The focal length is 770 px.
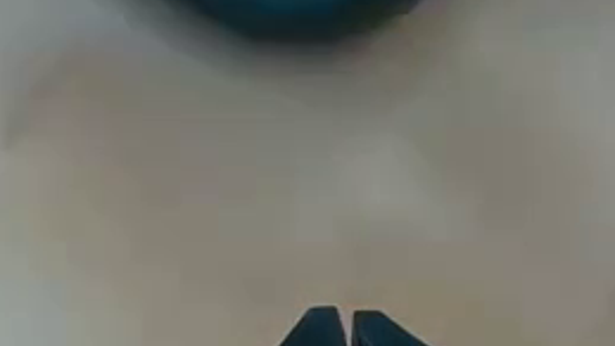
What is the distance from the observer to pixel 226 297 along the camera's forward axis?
0.535 feet

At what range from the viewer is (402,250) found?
0.511 feet

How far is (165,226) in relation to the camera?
0.546 ft

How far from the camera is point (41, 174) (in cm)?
17.3

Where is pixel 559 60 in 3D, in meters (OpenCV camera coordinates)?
(0.048, -0.022, 0.150)

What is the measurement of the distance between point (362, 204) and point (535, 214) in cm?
3.4

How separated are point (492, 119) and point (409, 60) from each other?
0.067 feet

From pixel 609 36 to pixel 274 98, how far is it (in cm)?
6.7

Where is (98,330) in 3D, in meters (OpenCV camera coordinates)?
(-0.047, 0.035, 0.169)

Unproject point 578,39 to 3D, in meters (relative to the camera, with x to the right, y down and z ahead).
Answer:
(0.052, -0.026, 0.150)

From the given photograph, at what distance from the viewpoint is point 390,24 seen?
0.517ft

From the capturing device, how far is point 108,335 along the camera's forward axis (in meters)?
0.169

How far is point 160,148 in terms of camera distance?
0.167m

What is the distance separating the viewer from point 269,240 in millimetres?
162

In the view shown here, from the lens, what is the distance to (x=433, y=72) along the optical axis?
155mm
